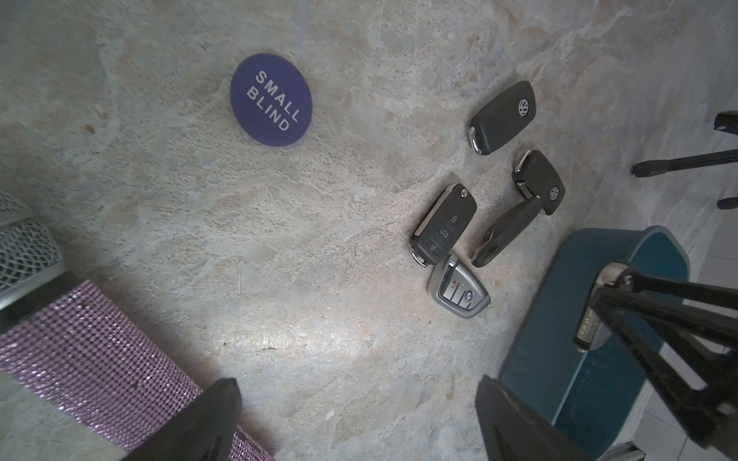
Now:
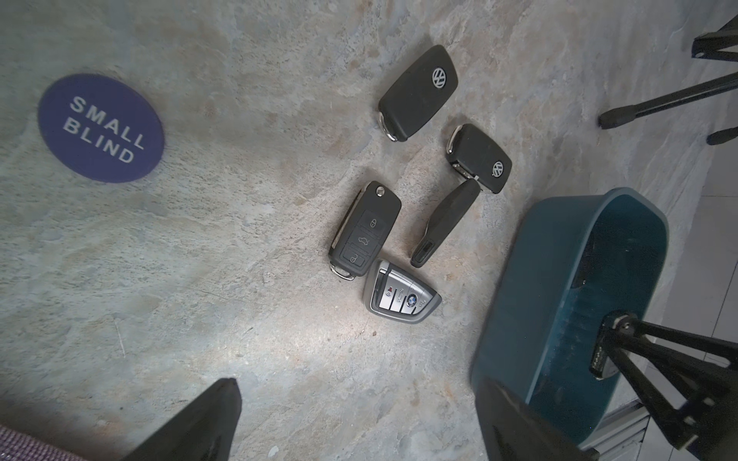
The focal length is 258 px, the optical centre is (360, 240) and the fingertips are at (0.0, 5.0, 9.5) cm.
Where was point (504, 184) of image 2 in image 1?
[556, 208]
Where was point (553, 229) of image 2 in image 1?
[594, 254]
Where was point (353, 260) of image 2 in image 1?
[432, 249]
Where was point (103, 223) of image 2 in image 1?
[251, 176]
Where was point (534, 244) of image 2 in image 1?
[574, 266]
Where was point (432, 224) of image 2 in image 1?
[499, 230]
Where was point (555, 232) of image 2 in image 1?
[596, 257]
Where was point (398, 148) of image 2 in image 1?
[477, 160]
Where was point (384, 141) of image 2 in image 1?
[468, 152]
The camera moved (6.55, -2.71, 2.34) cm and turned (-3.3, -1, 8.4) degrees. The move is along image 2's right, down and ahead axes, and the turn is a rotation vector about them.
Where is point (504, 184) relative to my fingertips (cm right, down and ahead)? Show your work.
Same point in image 1: (556, 208)
Lens distortion: small
Corrected for the turn = (556, 208) rotated by (3.3, 1, -8.4) degrees = (558, 163)
Shift in x = 558 − 504 = 54 px
Pixels from centre = 558 − 360 = 198 px
Depth = (focal length × move right − pixels from centre × move ahead) ÷ shift = (258 × 6.55 − 198 × 2.34) ÷ 54 = (1689.9 − 463.32) ÷ 54 = 1226.58 ÷ 54 = 22.7 cm
Right of the camera ≈ 12.7 cm
Down from the camera ≈ -4.6 cm
From the fingertips = (right, down, depth) − fingertips = (12.7, -4.6, 22.7) − (0.0, 5.0, 9.5) = (12.7, -9.6, 13.2) cm
Would the fingertips close on that exact spot? no
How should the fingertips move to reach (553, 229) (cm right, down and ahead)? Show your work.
Same point in image 1: (594, 254)
Lens distortion: small
Corrected for the turn = (594, 254) rotated by (3.3, 1, -8.4) degrees = (601, 204)
Shift in x = 601 − 553 = 48 px
Pixels from centre = 601 − 360 = 241 px
Depth = (focal length × move right − pixels from centre × move ahead) ÷ shift = (258 × 6.55 − 241 × 2.34) ÷ 48 = (1689.9 − 563.94) ÷ 48 = 1125.96 ÷ 48 = 23.5 cm
Right of the camera = (x − centre x) × depth ÷ focal length = (553 − 360) × 23.5 ÷ 258 = 17.6 cm
Down from the camera = (y − centre y) × depth ÷ focal length = (229 − 240) × 23.5 ÷ 258 = -1.0 cm
From the fingertips = (right, down, depth) − fingertips = (17.6, -1.0, 23.5) − (0.0, 5.0, 9.5) = (17.6, -6.0, 14.0) cm
Would the fingertips close on that exact spot? no
